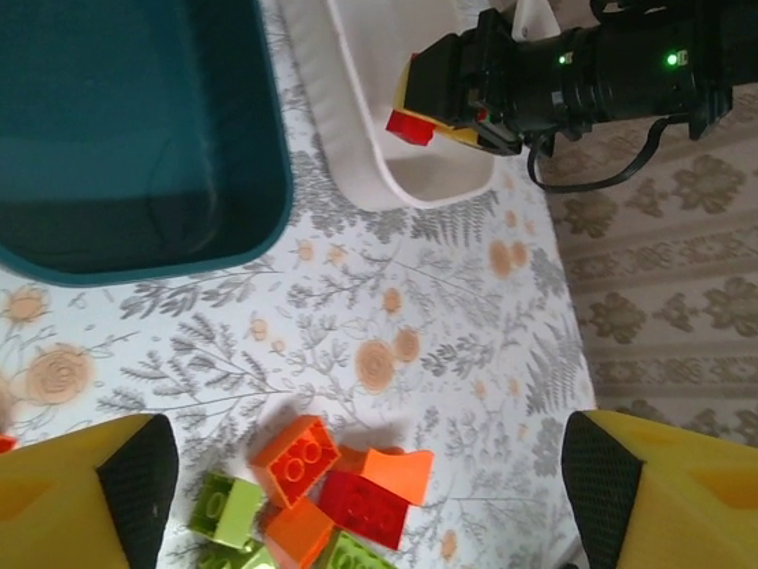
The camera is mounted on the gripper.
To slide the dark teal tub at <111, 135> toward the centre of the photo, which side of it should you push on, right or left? Left
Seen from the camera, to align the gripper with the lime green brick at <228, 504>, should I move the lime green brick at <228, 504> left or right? Right
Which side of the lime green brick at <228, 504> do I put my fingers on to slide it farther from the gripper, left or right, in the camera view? Right
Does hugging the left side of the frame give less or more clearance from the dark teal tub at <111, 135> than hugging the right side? Less
